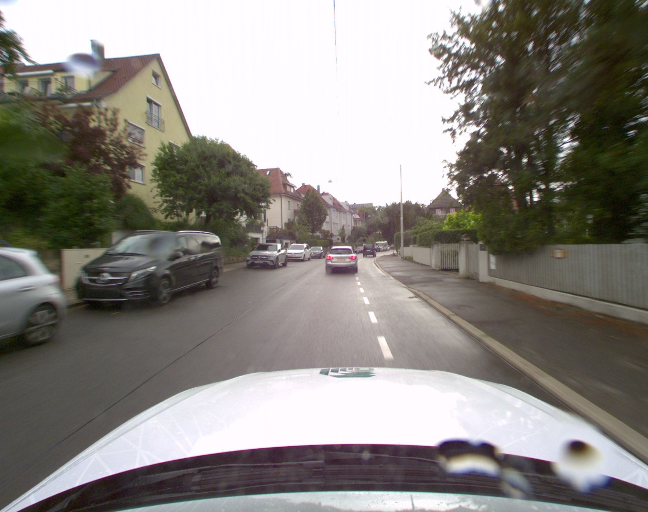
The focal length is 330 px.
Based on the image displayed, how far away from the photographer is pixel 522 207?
9.18m

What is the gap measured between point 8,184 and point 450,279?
14699 mm

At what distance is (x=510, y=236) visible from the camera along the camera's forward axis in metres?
8.30

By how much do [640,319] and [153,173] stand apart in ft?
98.2

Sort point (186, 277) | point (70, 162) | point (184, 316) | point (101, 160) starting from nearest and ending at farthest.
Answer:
1. point (184, 316)
2. point (186, 277)
3. point (70, 162)
4. point (101, 160)

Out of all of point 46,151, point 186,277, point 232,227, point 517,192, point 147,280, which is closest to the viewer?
point 517,192

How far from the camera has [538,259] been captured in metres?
7.71

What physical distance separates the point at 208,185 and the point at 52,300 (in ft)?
52.4

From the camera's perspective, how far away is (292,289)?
10.9 meters

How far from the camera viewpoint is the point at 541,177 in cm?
744

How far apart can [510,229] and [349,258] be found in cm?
959

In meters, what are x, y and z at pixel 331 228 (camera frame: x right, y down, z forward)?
(1.72, -6.10, 73.17)

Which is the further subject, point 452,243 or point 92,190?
point 452,243

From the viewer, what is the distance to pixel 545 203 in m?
8.38

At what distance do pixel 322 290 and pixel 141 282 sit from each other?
16.0 ft

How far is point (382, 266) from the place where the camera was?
21.4 m

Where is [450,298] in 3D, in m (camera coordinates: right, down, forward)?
(3.06, 0.99, 7.93)

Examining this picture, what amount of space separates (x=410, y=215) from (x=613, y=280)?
48.7 meters

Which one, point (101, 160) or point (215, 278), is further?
point (101, 160)

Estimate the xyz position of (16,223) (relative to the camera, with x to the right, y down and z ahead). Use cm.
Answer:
(-1032, -109, 1184)

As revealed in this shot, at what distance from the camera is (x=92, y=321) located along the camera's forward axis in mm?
6858

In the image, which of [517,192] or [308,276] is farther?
[308,276]

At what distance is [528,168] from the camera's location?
802 centimetres
